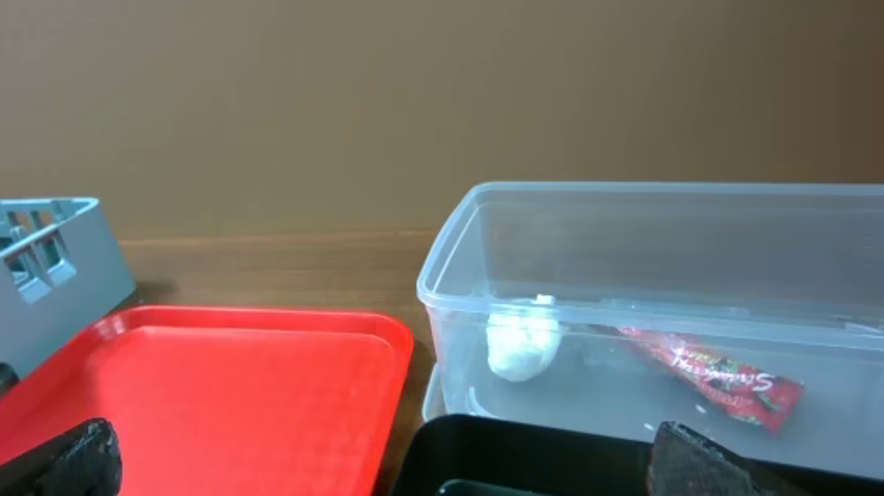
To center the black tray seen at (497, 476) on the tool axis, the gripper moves 6.1cm to the right and 16.8cm down.
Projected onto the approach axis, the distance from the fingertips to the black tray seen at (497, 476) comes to 14.9cm.
